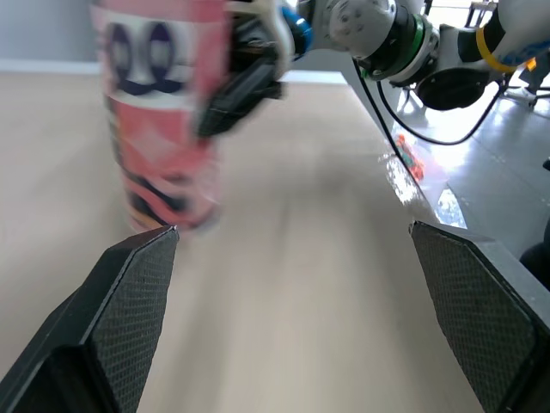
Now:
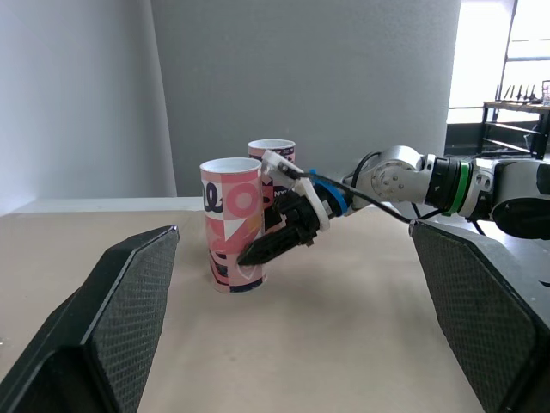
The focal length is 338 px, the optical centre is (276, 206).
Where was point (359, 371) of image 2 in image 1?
[286, 203]
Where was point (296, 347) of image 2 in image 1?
[234, 187]
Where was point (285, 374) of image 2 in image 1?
[221, 204]
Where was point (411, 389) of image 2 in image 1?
[327, 215]
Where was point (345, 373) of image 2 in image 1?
[274, 205]
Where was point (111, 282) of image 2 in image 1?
on the gripper
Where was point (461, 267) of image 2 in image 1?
on the gripper
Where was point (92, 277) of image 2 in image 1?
on the gripper
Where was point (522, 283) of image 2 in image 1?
on the gripper
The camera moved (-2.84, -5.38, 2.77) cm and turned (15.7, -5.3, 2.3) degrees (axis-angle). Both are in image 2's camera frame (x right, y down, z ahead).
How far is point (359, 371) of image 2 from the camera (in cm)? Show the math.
In image 1: (286, 203)
Lens distortion: small
Without the rotation = (286, 203) rotated by (-15.7, 5.3, -2.3) degrees = (320, 297)
Parallax in y = 297 − 371 = -74 px
Pixels from centre = 297 − 206 = 91 px
Depth = (focal length × move down − pixels from centre × move ahead) ÷ parallax = (338 × (-5.38) − 91 × 2.77) ÷ (-74) = (-1818.44 − 252.07) ÷ (-74) = -2070.51 ÷ (-74) = 28.0 cm
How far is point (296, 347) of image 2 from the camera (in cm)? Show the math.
In image 1: (234, 187)
Lens distortion: small
Without the rotation = (234, 187) rotated by (-15.7, 5.3, -2.3) degrees = (266, 282)
Parallax in y = 282 − 347 = -65 px
Pixels from centre = 282 − 206 = 76 px
Depth = (focal length × move down − pixels from centre × move ahead) ÷ parallax = (338 × (-5.38) − 76 × 2.77) ÷ (-65) = (-1818.44 − 210.52) ÷ (-65) = -2028.96 ÷ (-65) = 31.2 cm
